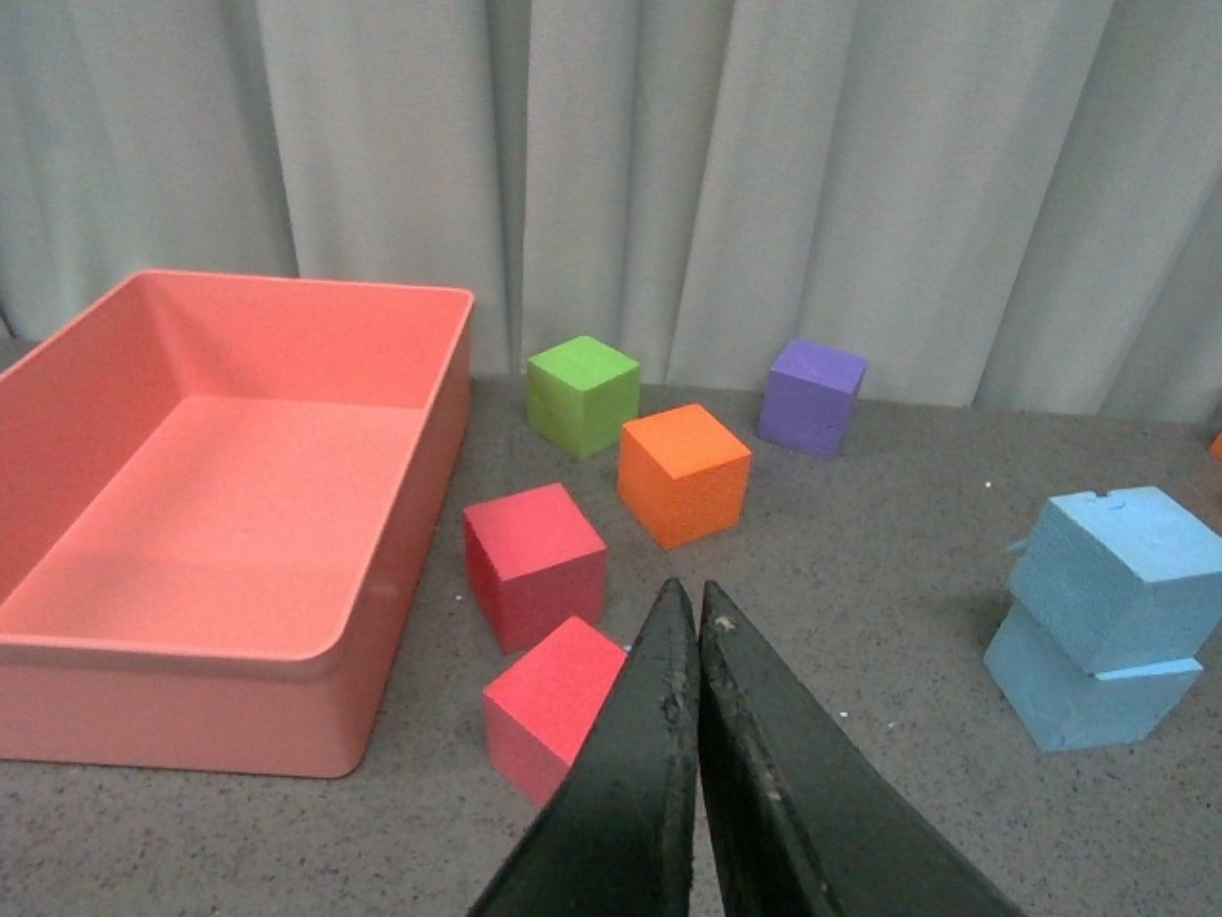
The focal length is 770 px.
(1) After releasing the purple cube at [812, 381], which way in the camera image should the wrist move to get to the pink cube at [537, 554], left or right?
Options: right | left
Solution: left
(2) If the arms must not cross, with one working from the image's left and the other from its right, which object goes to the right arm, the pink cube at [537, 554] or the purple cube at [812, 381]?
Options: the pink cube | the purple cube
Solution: the purple cube
